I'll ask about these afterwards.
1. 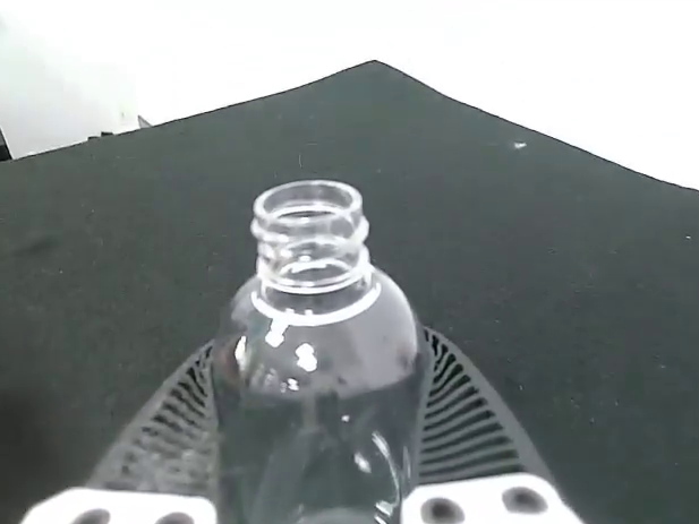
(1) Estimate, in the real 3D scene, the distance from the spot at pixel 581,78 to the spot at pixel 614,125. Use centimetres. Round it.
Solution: approximately 4 cm
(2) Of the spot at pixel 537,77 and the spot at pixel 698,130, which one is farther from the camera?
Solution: the spot at pixel 537,77
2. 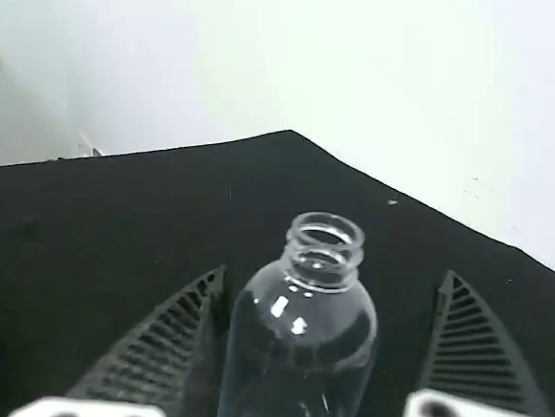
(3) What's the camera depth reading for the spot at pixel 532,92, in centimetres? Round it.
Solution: approximately 35 cm
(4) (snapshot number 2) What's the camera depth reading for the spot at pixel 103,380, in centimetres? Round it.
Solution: approximately 9 cm
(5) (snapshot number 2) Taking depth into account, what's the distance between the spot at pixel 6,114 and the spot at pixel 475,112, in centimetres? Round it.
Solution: approximately 152 cm
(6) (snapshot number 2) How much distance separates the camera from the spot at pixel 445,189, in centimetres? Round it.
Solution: approximately 43 cm
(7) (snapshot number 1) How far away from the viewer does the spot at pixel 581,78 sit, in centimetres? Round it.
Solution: approximately 36 cm
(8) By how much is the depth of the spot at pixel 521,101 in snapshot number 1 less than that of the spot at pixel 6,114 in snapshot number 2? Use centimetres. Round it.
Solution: 105 cm
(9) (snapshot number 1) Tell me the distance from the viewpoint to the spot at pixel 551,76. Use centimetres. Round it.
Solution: approximately 37 cm
